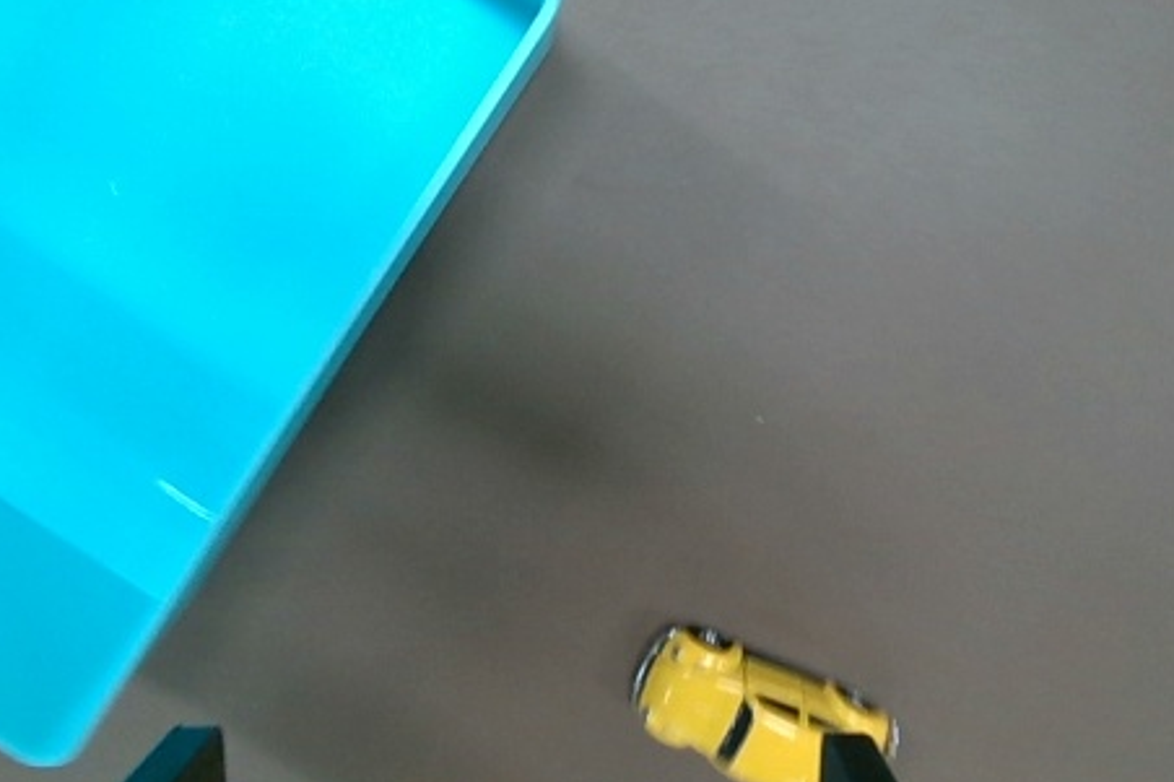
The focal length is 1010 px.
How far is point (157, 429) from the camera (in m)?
0.41
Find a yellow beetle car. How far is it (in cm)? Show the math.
Location: (746, 710)
Endpoints: (736, 779), (786, 662)
Apparent size = √((786 − 736)² + (779 − 662)²) = 127 px
Real size ≈ 5.1 cm
Depth = focal length × real size / apparent size = 1010 × 5.1 / 127 = 40.6 cm
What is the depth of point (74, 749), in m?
0.35
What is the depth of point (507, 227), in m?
0.38
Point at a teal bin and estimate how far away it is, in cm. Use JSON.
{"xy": [141, 48], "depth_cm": 37.2}
